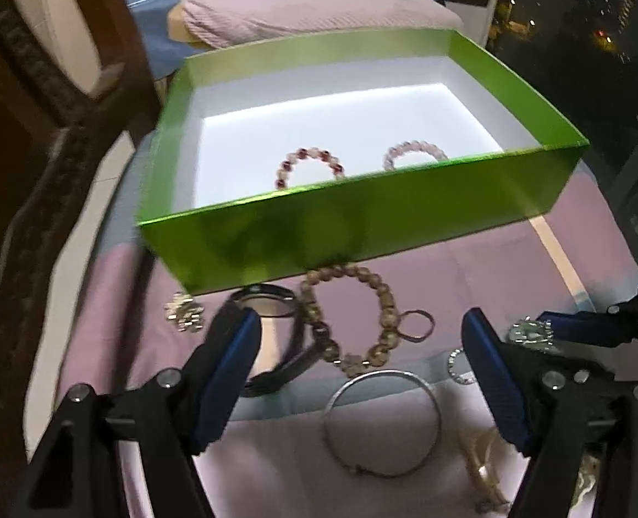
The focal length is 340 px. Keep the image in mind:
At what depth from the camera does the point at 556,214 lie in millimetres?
217

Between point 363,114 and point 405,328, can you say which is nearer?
point 405,328

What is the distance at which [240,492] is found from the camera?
0.449 feet

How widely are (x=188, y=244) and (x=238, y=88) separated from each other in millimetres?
201

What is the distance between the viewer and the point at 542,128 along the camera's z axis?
19.7 centimetres

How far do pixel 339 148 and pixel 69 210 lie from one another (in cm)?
20.9

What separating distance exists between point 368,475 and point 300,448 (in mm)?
36

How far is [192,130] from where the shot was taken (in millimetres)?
265

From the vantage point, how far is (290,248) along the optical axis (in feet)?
0.594

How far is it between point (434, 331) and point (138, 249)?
0.607 feet

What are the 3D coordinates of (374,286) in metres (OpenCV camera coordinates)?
(0.032, 0.016, 0.197)

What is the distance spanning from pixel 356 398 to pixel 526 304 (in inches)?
4.72

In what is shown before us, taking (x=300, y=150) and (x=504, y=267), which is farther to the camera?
(x=300, y=150)

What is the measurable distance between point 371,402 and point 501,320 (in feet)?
0.299

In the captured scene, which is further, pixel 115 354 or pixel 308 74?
pixel 308 74

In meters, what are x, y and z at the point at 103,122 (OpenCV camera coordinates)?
(-0.154, -0.088, 0.186)

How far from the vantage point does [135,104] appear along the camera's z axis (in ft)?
0.737

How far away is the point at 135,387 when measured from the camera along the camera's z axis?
0.541ft

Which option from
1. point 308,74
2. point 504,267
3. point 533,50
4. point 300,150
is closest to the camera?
point 504,267

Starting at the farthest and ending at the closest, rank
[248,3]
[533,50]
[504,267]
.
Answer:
[533,50] > [248,3] > [504,267]

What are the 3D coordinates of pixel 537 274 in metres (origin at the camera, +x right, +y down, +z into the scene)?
(0.145, 0.014, 0.193)

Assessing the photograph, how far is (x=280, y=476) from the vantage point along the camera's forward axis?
0.142 meters

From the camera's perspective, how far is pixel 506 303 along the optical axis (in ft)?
0.605
